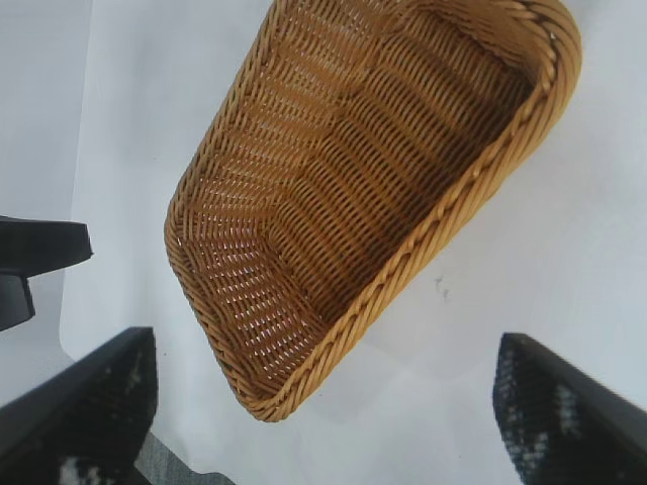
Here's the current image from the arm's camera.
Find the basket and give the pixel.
(374, 193)
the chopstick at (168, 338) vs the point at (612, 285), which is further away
Not in this picture
